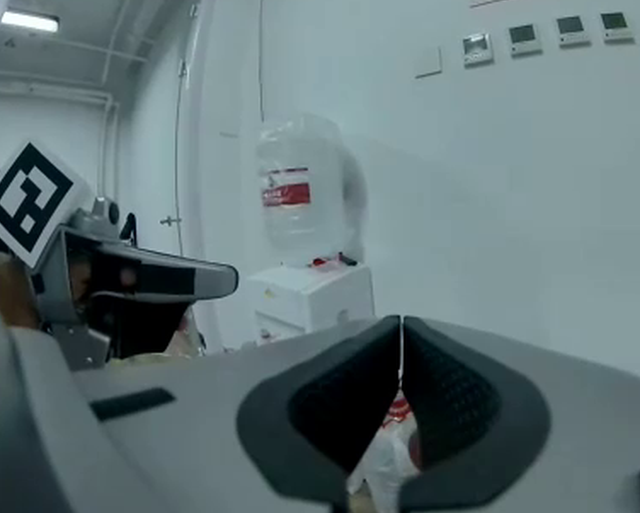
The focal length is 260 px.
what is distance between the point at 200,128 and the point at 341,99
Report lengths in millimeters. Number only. 743
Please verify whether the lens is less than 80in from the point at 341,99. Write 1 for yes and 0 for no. 1
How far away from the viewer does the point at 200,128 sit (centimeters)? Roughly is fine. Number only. 116
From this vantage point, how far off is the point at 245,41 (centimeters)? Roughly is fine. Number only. 116
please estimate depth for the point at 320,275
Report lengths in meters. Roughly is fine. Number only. 0.78
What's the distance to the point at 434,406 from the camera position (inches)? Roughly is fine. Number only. 3
